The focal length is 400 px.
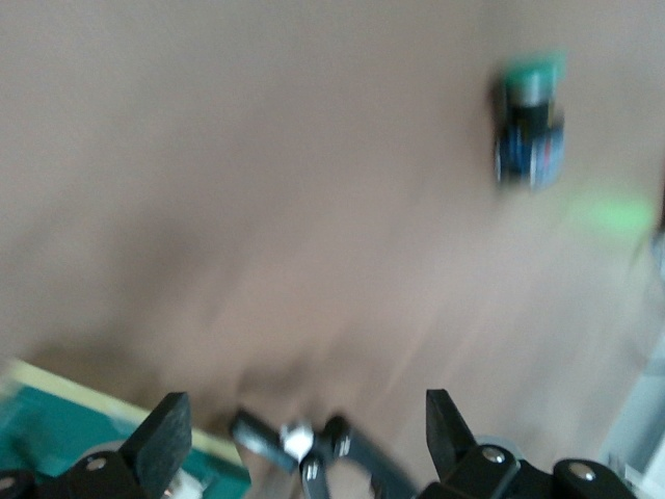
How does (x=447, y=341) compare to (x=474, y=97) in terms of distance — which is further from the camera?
(x=447, y=341)

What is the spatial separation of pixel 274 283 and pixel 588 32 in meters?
0.30

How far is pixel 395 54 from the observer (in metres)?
0.21

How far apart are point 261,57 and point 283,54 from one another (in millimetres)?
11

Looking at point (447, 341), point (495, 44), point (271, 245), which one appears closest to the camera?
point (271, 245)

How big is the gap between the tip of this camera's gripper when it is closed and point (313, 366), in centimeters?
7.2

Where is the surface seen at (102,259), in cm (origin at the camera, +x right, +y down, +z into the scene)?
(-9.4, 0.3, 16.2)

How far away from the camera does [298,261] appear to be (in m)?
0.21

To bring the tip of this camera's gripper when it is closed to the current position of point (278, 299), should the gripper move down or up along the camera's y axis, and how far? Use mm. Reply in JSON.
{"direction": "up", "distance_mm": 34}

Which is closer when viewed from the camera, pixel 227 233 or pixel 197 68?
pixel 197 68

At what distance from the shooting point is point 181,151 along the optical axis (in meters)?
0.17

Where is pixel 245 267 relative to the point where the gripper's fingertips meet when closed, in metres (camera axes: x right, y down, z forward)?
(-0.033, -0.052, 0.033)

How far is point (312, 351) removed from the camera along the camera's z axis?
0.763 ft

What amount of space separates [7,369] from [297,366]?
131 millimetres

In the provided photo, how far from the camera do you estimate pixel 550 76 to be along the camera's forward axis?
0.24 m

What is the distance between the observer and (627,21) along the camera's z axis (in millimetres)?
323

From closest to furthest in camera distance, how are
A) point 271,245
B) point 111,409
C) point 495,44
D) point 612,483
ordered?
1. point 612,483
2. point 111,409
3. point 271,245
4. point 495,44

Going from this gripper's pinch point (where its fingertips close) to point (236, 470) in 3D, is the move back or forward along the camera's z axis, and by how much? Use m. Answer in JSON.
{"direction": "forward", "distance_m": 0.025}

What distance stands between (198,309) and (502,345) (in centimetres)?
26.3

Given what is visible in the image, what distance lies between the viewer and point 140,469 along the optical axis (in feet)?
0.37

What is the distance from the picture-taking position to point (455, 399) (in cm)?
32.4

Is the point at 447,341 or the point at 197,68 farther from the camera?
the point at 447,341

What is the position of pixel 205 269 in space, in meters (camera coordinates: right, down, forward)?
(-0.060, 0.009, 0.186)

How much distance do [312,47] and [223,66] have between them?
0.04 m

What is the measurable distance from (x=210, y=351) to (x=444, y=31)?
0.707ft

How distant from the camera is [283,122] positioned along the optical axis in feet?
0.62

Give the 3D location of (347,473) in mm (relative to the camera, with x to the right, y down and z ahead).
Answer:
(9, 152, 274)
